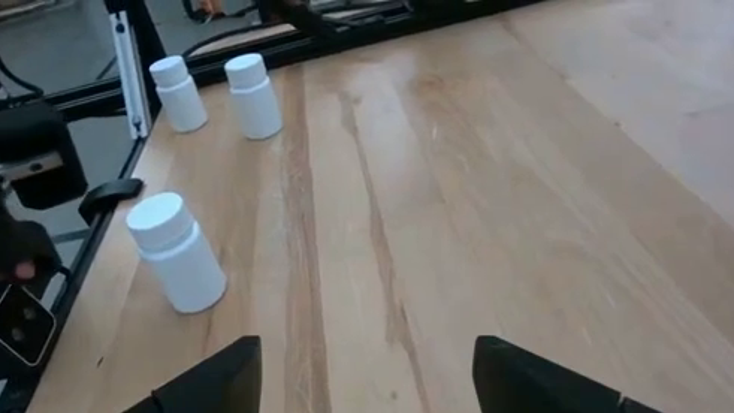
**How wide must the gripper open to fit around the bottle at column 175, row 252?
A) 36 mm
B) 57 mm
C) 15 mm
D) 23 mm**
A

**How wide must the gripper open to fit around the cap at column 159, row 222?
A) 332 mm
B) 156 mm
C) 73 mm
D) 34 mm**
D

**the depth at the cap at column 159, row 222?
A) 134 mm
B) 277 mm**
B

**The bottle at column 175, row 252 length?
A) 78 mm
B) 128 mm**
A

